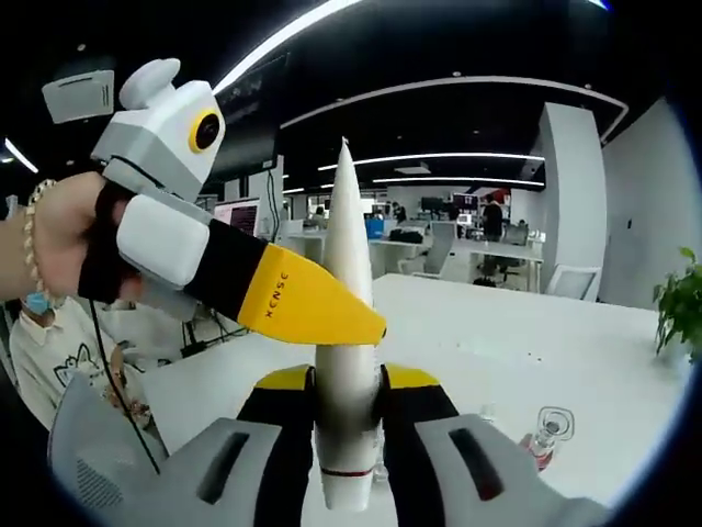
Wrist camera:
1. Along the viewing direction, how far away is point (325,355)? Roughly is fine. Answer in a sentence.
The range from the camera to point (325,355) is 0.1 meters.
2. What's the camera depth reading for point (304,201)? Roughly is fine. Answer in a sentence.
Point (304,201) is at a depth of 5.5 meters.
3. Depth comparison between point (388,193) and point (518,334): which is farther? Answer in a sentence.
Of point (388,193) and point (518,334), the one with the larger depth is point (388,193).
